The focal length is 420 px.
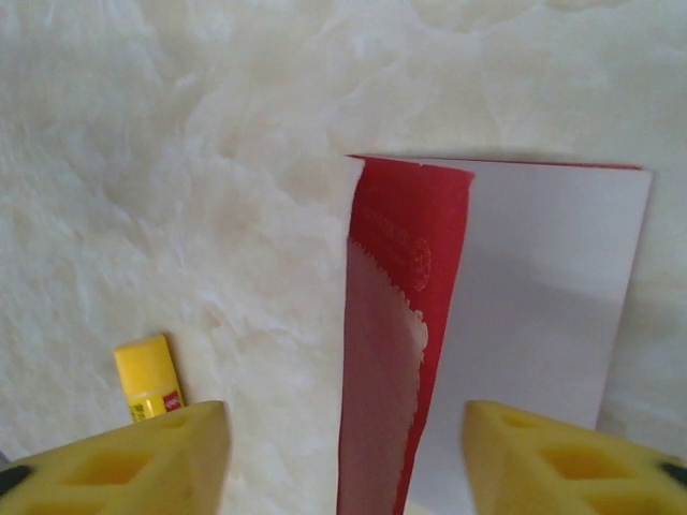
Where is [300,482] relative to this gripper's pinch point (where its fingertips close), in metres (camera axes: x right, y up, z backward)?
(-0.020, -0.064, -0.096)

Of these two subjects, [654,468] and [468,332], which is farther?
[468,332]

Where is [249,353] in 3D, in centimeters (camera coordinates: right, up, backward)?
(-4.3, -4.2, -19.2)

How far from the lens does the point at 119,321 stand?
0.25m

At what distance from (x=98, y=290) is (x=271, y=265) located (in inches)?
5.80

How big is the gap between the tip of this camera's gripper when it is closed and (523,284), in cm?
6.5

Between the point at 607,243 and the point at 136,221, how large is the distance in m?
0.21

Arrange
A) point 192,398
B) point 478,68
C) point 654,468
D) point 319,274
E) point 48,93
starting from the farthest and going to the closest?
1. point 48,93
2. point 192,398
3. point 319,274
4. point 478,68
5. point 654,468

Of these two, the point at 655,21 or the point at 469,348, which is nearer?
the point at 655,21

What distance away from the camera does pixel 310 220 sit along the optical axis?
15.9cm

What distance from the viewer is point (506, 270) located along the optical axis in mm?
123

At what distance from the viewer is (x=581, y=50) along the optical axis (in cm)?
10.3

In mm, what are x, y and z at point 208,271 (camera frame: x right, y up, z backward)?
(-63, -5, -196)

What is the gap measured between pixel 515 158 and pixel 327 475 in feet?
0.48

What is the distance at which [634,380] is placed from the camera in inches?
4.35

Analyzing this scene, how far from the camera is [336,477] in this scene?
0.18 m

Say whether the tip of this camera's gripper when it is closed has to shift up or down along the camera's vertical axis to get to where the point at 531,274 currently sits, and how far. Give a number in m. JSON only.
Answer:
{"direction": "up", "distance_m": 0.032}

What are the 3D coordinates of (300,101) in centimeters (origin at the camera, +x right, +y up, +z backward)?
(-1.6, 5.8, -15.1)

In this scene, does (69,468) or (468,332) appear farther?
(468,332)

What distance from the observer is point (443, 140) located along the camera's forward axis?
4.97 inches

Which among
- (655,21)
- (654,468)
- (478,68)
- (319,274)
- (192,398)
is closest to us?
(654,468)

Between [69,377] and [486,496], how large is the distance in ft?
1.05

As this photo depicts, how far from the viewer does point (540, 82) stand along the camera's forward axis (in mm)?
109

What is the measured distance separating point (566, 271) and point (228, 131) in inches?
5.33

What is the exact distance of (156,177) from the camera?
0.673ft

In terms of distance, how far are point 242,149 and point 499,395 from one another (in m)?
0.13

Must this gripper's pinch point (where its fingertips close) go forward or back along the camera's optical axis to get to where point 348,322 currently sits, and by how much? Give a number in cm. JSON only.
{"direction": "forward", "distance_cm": 6.1}
